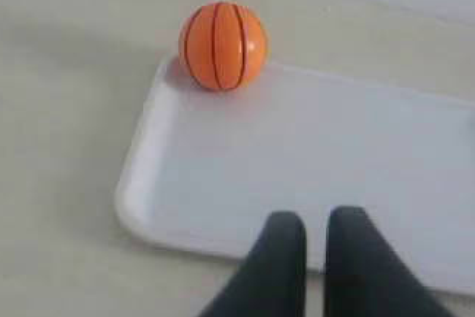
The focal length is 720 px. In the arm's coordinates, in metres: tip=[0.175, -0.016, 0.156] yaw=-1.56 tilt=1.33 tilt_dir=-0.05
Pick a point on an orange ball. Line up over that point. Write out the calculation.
Orange ball: at (224, 46)
Spot straight below the gripper: below the image
Offset right in the image: about -0.024 m
Offset up in the image: about 0.328 m
Image right, in the arm's axes = (cos(yaw), sin(yaw)) = (cos(-1.56), sin(-1.56)) = (0.011, -1.000)
Image up, in the arm's axes = (-sin(yaw), cos(yaw)) = (1.000, 0.011)
Move = offset right * image right + offset up * image up = -0.024 * (0.011, -1.000) + 0.328 * (1.000, 0.011) = (0.328, 0.028) m
New position = tip + move = (0.175, -0.016) + (0.328, 0.028) = (0.503, 0.012) m
Distance to move = sqrt(0.328^2 + 0.028^2) = 0.329 m
Lined up to begin with (within 0.02 m)? 0.329 >= 0.02, so no
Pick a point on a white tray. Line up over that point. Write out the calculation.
White tray: at (348, 170)
Spot straight below the gripper: below the image
Offset right in the image: about 0.068 m
Offset up in the image: about 0.268 m
Image right, in the arm's axes = (cos(yaw), sin(yaw)) = (cos(-1.56), sin(-1.56)) = (0.011, -1.000)
Image up, in the arm's axes = (-sin(yaw), cos(yaw)) = (1.000, 0.011)
Move = offset right * image right + offset up * image up = 0.068 * (0.011, -1.000) + 0.268 * (1.000, 0.011) = (0.269, -0.065) m
New position = tip + move = (0.175, -0.016) + (0.269, -0.065) = (0.444, -0.081) m
Distance to move = sqrt(0.269^2 + (-0.065)^2) = 0.277 m
Lined up to begin with (within 0.02 m)? 0.277 >= 0.02, so no
